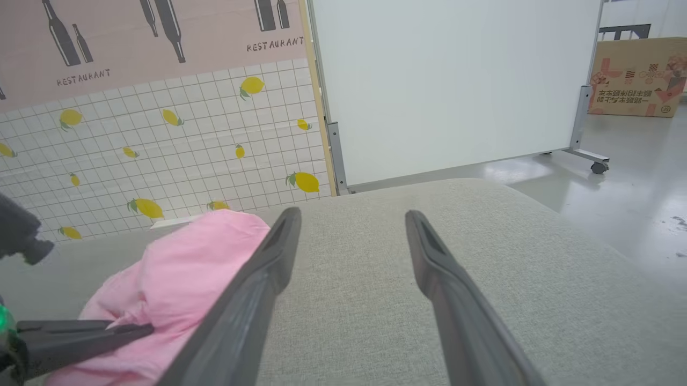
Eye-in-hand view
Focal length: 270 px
Looking at this photo, what's the depth of pixel (x=610, y=138)?
144.1 cm from the camera.
Looking at this photo, what's the depth of pixel (x=77, y=296)?
31.1 cm from the camera.
Looking at this photo, what's the depth of the cardboard box at (x=636, y=75)?
159.2 cm from the camera.
Looking at this photo, what's the depth of the white wheeled partition at (x=451, y=80)?
103.2 cm from the camera.
Looking at this photo, what's the depth of the garment at (x=188, y=262)?
24.9 cm from the camera.
